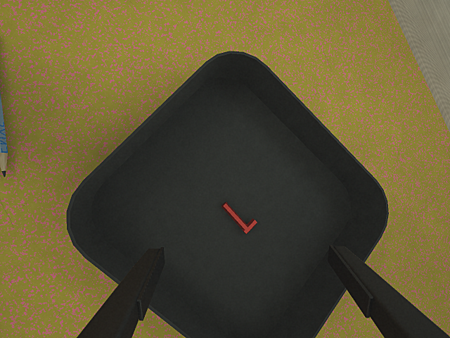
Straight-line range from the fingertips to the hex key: 4.5 in.
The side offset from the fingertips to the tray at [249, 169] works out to 0.6 in to the right.
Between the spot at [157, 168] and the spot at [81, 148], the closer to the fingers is the spot at [157, 168].
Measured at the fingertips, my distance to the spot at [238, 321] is 6.2 in.
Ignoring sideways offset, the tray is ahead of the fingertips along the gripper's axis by 5.2 in.
